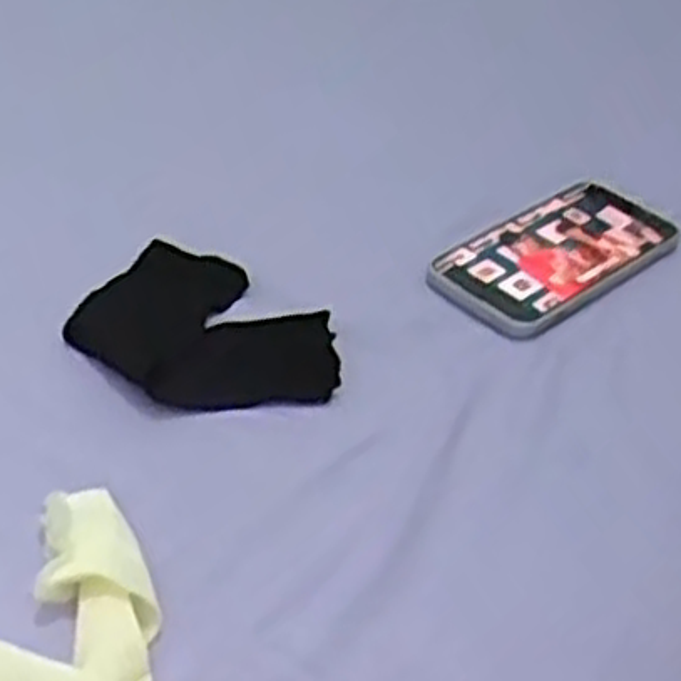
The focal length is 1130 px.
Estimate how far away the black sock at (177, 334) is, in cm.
60.2
